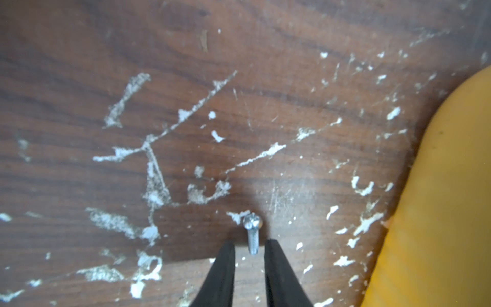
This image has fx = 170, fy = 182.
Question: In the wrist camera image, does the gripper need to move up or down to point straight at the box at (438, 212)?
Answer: Nudge it up.

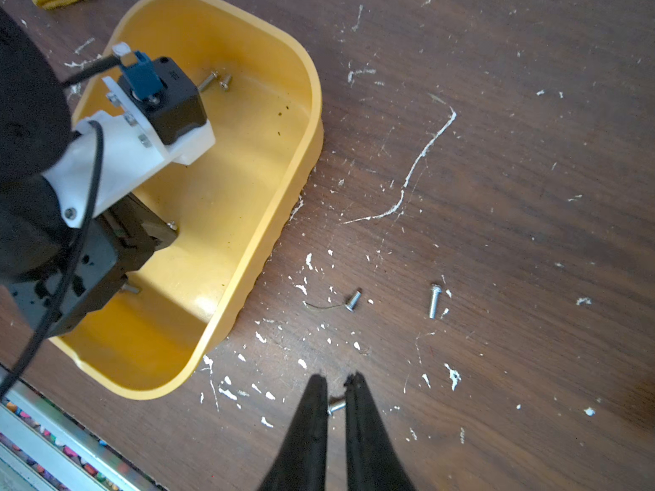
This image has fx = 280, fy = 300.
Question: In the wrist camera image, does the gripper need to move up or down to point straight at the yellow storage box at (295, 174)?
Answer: Nudge it up.

